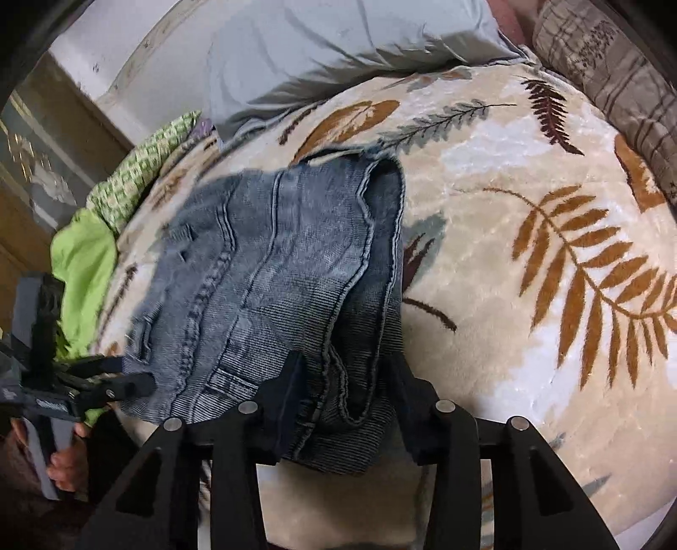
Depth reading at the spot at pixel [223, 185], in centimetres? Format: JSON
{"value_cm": 17.1}
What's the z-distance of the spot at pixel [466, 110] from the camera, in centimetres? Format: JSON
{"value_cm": 22.1}
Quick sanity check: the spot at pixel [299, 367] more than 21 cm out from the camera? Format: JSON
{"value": false}
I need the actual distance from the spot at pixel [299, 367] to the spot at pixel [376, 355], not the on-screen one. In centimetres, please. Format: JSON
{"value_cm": 3.3}
